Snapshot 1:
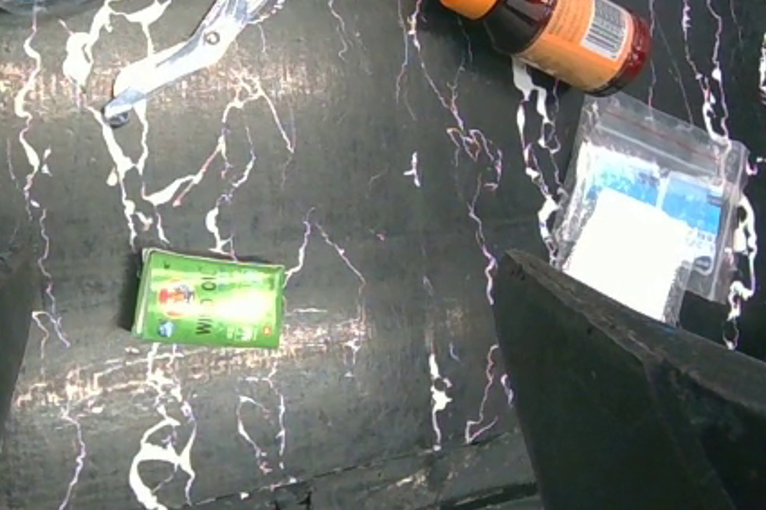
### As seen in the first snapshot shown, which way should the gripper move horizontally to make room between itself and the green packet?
Right.

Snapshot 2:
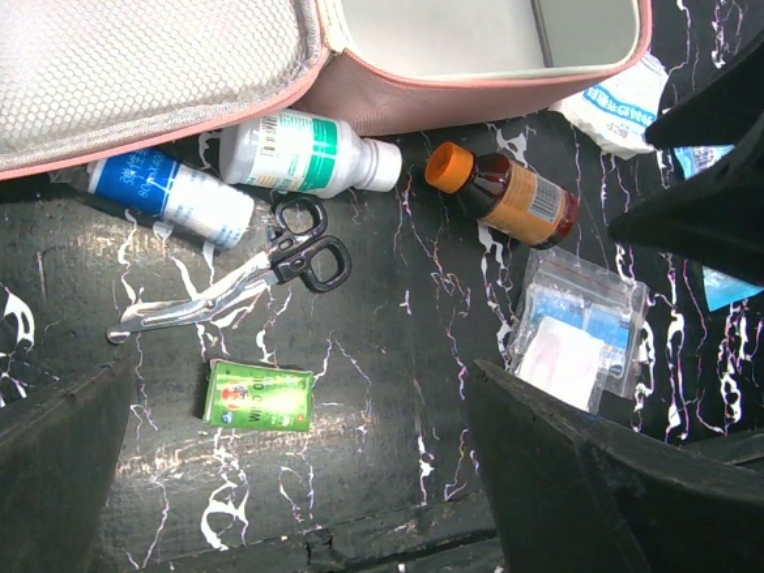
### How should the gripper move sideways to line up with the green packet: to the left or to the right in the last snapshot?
Left.

